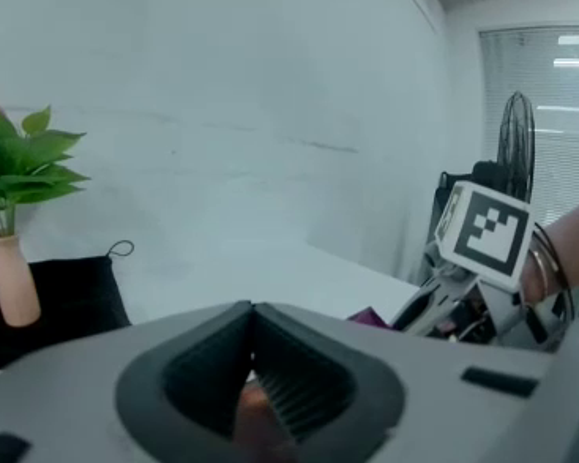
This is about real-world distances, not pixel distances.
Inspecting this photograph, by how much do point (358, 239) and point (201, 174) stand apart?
733 mm

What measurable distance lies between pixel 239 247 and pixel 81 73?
0.505 metres

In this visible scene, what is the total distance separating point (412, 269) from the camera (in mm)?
1703

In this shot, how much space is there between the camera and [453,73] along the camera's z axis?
5.424 ft

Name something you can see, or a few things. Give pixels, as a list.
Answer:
- slim pink vase [13,288]

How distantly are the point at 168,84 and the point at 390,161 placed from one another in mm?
989

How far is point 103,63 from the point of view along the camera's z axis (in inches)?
10.70

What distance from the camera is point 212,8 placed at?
358 mm

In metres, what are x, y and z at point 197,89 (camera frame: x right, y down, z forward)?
(-0.184, -0.287, 0.405)

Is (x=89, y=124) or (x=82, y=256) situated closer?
(x=89, y=124)

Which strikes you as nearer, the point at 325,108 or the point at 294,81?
the point at 294,81

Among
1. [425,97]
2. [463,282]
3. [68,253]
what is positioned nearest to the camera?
[463,282]

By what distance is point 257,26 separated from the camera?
44.1 centimetres

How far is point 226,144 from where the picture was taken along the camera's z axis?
488mm

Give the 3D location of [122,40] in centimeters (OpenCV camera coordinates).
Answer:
(-29.7, -33.5, 27.6)

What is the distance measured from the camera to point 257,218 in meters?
0.608

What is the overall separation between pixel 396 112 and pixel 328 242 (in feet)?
2.346

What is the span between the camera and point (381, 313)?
425 mm
